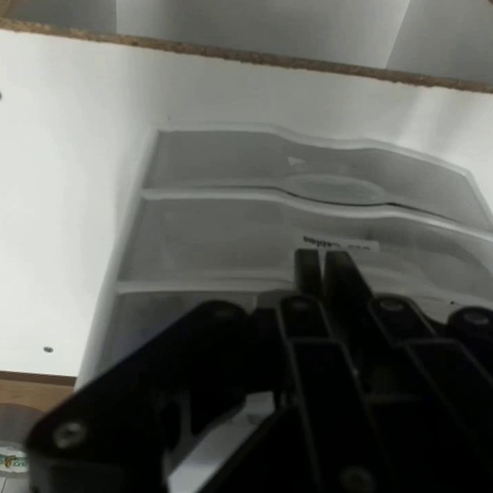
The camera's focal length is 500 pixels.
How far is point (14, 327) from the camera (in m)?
0.377
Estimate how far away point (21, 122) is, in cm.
25.3
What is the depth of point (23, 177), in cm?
27.7
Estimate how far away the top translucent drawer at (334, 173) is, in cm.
24.3
